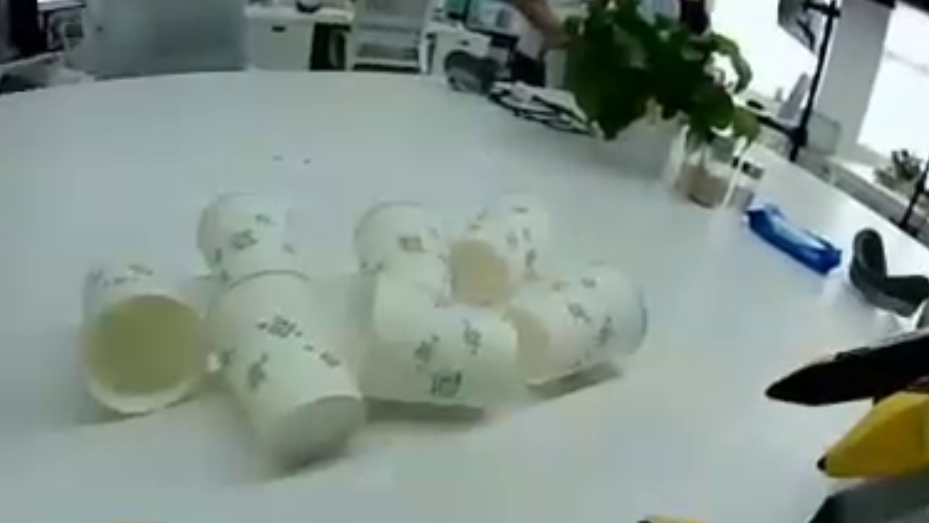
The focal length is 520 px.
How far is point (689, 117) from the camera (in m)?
0.758
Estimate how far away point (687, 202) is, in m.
0.755
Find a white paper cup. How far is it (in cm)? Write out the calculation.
Pixel: (583, 320)
Edges: (563, 279), (592, 366)
Size in the image = sqrt((592 - 563)^2 + (366 - 279)^2) = 92 px
Real size: about 6.1 cm
Distance from the camera = focal length * real size / size in the image = 520 * 6.1 / 92 = 34.5 cm
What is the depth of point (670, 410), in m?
0.337
